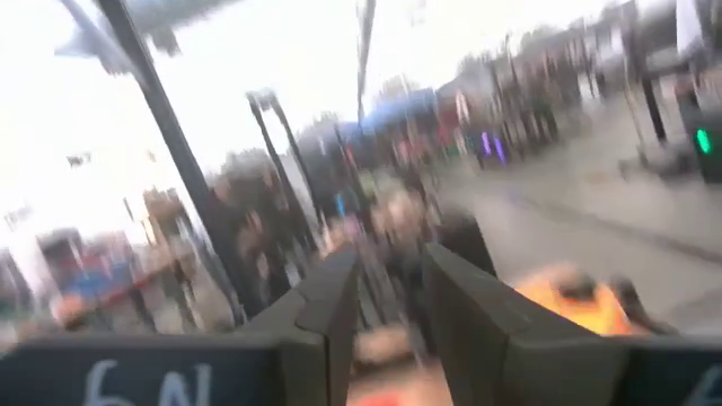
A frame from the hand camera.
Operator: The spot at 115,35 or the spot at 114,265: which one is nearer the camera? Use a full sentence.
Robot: Of the spot at 115,35 and the spot at 114,265, the shallower in depth is the spot at 115,35.
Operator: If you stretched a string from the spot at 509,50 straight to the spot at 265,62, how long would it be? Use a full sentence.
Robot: The 3D distance between the spot at 509,50 and the spot at 265,62 comes to 2.47 m.
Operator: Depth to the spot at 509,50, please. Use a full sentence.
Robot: Along the camera's viewing axis, the spot at 509,50 is 3.79 m out.
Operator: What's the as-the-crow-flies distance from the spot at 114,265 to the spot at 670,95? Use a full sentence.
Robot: The estimated distance from the spot at 670,95 to the spot at 114,265 is 4.99 m.
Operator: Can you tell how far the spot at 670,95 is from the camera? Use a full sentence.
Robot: Relative to the camera, the spot at 670,95 sits at a depth of 3.22 m.
